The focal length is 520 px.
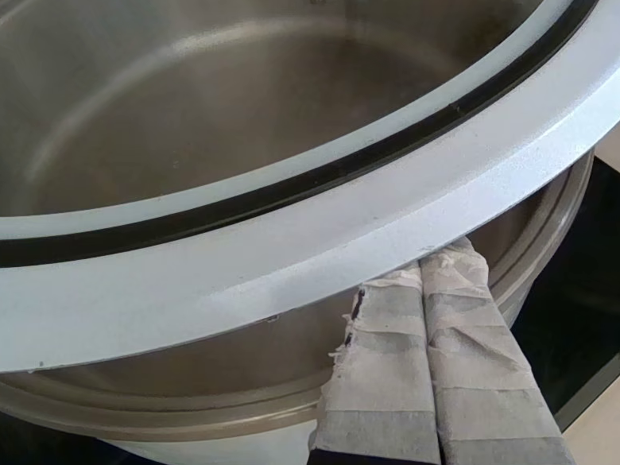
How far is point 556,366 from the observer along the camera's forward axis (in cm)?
27.9

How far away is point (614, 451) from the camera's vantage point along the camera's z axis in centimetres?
25.0

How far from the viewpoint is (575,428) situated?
260mm

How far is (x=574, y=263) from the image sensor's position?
31.1 centimetres
